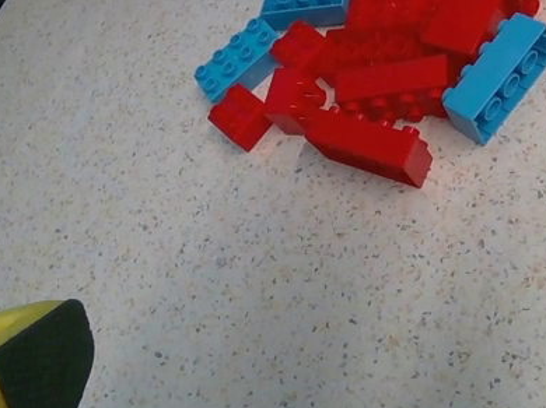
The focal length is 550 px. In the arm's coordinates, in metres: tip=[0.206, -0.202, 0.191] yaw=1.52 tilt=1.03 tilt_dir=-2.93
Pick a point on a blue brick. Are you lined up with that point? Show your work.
Blue brick: pixel (489, 90)
Going straight down, the gripper lands at: (511, 392)
Gap right in the picture ≈ 0.012 m, ignoring height (the point only appears left of the landing spot because of the viewpoint)
Gap up in the picture ≈ 0.135 m
Picture right, in the arm's axes = (cos(yaw), sin(yaw)) = (cos(1.52), sin(1.52)) = (0.051, 0.999)
Picture up, in the arm's axes = (-sin(yaw), cos(yaw)) = (-0.999, 0.051)
Move = gap right × picture right + gap up × picture up = 0.012 × (0.051, 0.999) + 0.135 × (-0.999, 0.051) = (-0.134, 0.019) m
Target = tip + move = (0.206, -0.202) + (-0.134, 0.019) = (0.072, -0.183) m
Length of the move = √((-0.134)² + 0.019²) = 0.135 m
Lined up (within 0.02 m)? 0.135 ≥ 0.02, so no
